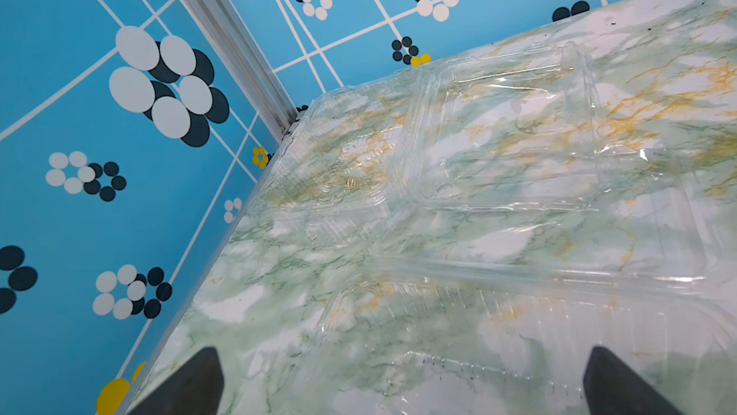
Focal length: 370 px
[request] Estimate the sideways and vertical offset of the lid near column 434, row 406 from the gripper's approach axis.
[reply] 0.8 inches to the right, 4.3 inches down
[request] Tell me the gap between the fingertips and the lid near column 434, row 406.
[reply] 4.9 inches
